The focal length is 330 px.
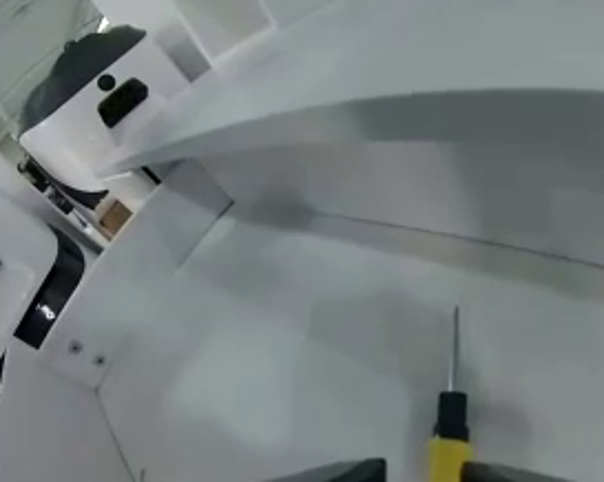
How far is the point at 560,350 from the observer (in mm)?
122

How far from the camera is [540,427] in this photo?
0.11m

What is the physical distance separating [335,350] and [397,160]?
12.4cm

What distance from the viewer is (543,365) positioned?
12.3 centimetres

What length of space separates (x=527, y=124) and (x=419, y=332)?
0.14 m

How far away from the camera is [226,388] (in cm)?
25.1

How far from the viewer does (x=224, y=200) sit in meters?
0.46

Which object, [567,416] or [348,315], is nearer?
[567,416]

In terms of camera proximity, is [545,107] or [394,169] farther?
[394,169]

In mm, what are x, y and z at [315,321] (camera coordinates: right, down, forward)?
(8, 56, 237)

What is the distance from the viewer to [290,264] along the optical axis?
29.8 centimetres

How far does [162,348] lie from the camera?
1.133 ft

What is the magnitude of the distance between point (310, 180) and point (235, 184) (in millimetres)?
152

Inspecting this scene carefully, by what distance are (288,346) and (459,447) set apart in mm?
143

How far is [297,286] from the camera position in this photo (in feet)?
0.90

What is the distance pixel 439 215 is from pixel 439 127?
13.0cm

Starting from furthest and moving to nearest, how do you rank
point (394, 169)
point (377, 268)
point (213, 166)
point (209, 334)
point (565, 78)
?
point (213, 166)
point (209, 334)
point (377, 268)
point (394, 169)
point (565, 78)

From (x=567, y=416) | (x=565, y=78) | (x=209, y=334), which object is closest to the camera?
(x=565, y=78)

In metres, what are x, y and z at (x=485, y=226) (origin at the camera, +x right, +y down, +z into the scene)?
(0.107, -0.012, 0.180)

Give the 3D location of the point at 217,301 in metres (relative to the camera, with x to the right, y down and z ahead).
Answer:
(-0.081, 0.055, 0.331)

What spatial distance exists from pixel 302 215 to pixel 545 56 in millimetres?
279

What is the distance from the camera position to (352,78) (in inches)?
4.67

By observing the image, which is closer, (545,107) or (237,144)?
(545,107)
